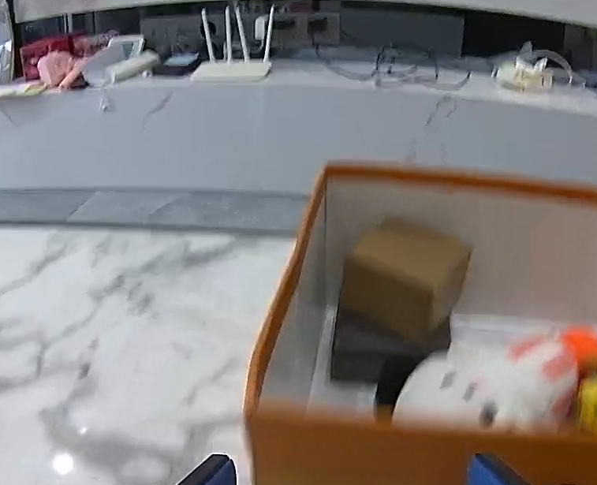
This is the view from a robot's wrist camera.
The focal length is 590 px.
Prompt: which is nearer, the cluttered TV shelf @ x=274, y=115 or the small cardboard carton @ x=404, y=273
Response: The small cardboard carton

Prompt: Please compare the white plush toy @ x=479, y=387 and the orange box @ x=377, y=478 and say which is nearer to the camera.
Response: The orange box

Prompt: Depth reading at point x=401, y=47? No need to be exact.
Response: 159 centimeters

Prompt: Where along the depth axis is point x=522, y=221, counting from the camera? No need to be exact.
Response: 36 centimeters

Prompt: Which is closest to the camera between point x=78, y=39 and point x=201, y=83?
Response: Point x=201, y=83

